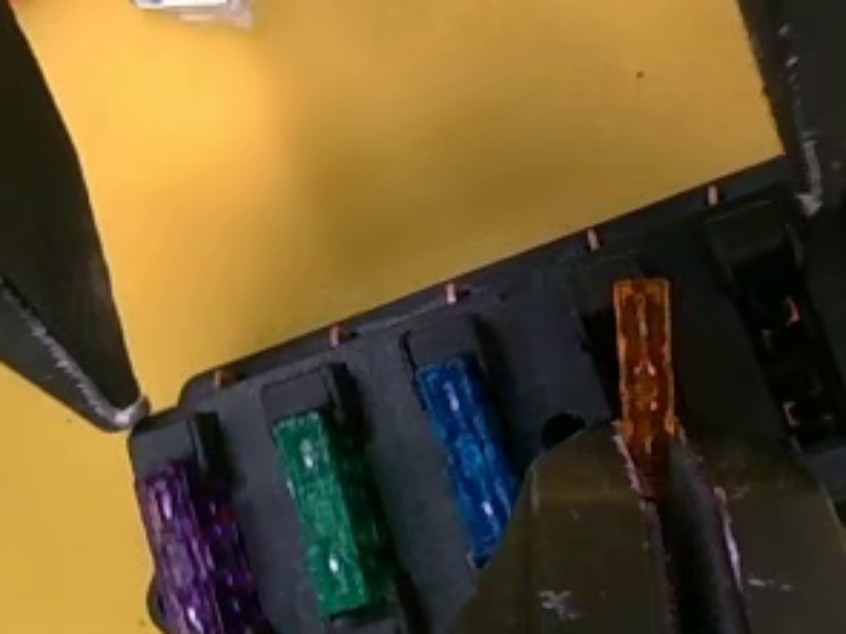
d(the blue fuse seen at x=454, y=397, the purple fuse seen at x=199, y=575) (centimeters)	3.2
